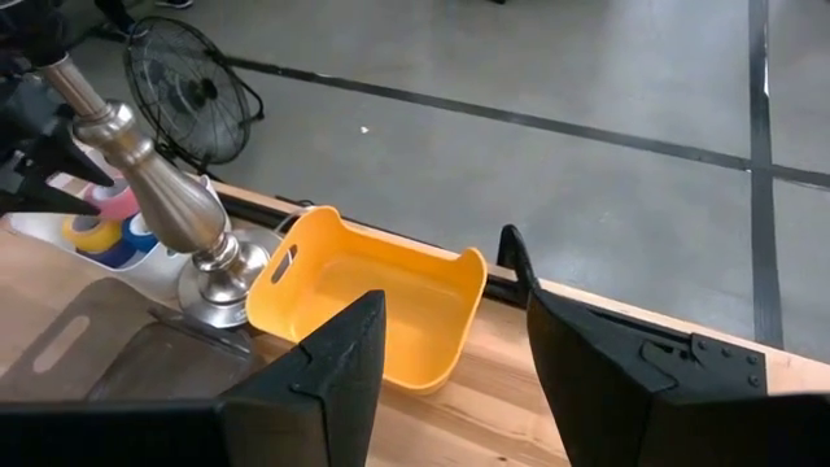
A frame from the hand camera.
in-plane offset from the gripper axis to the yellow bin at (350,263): Left: 0.10 m, down: 0.15 m.
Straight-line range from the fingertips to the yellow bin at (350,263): 0.39 m.
